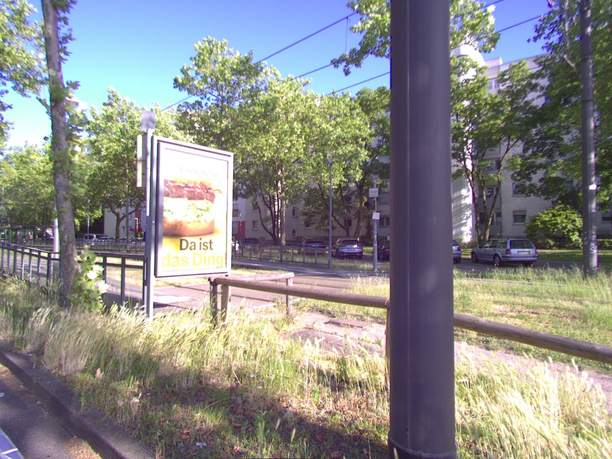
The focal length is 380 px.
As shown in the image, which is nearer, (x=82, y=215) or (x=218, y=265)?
(x=218, y=265)

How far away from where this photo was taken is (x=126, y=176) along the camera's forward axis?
35.7m

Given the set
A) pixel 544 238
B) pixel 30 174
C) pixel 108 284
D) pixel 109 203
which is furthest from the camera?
pixel 109 203

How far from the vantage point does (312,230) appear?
52.4 m

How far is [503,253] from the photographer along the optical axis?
788 inches

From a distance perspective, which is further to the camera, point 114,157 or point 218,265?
point 114,157

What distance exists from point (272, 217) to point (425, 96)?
42.5 meters

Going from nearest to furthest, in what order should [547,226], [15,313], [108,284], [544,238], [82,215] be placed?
[108,284] < [15,313] < [547,226] < [544,238] < [82,215]

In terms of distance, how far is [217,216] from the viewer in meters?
6.02

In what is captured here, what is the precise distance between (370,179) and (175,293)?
34.2 m

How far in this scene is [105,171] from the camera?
30.8 m

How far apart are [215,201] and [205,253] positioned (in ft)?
2.64

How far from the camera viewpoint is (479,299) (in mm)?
8216

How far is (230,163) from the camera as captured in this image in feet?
20.4

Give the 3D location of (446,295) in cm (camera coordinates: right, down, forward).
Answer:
(321, 146, 898)

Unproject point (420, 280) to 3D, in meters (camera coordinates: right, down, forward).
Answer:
(3.36, 1.47, 11.47)

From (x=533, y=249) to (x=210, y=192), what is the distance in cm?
1877

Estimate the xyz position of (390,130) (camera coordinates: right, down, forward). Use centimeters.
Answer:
(45, -52, 209)

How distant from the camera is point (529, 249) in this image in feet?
64.4

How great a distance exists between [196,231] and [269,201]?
39.2 m

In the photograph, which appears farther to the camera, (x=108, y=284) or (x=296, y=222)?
(x=296, y=222)

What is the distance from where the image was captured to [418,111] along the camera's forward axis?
1.99 m

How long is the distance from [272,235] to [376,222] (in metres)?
13.6
